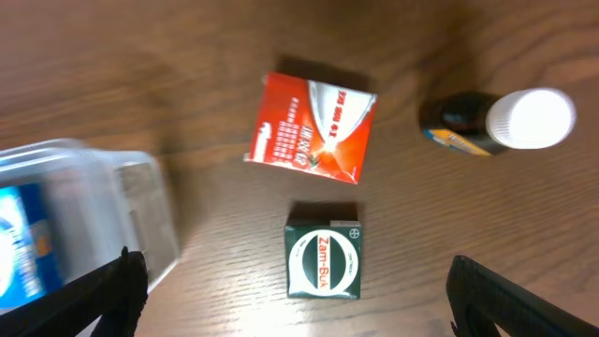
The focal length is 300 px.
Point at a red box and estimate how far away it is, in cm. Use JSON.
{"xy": [314, 115], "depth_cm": 23.3}
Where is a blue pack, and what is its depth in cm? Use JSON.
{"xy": [30, 275], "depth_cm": 26.0}
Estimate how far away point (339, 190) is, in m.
0.268
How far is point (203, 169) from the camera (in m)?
0.275
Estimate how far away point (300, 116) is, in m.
0.233
